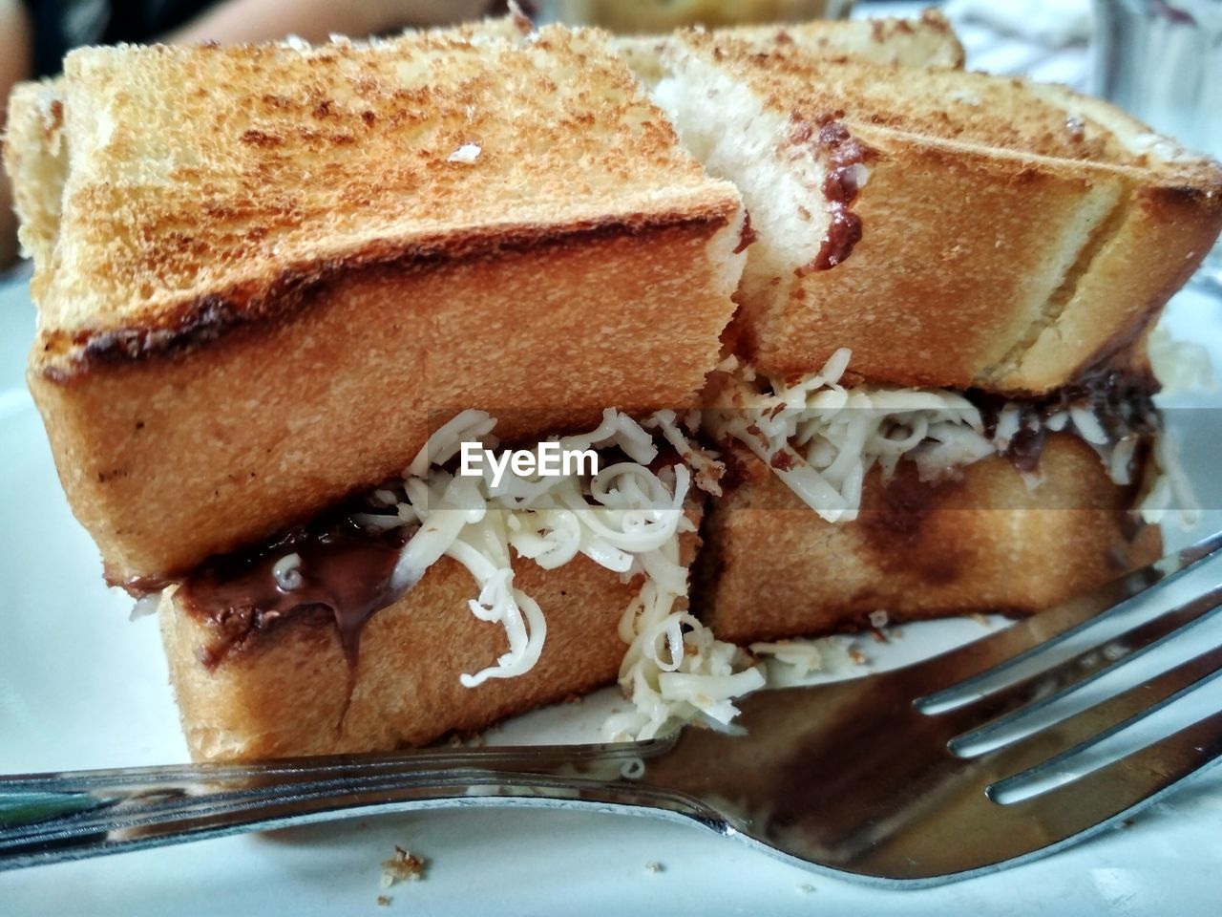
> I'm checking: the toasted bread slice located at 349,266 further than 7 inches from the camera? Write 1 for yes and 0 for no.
0
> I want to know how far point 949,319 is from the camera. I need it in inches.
4.9 inches
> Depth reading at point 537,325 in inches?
4.3 inches
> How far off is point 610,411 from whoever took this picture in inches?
4.7 inches
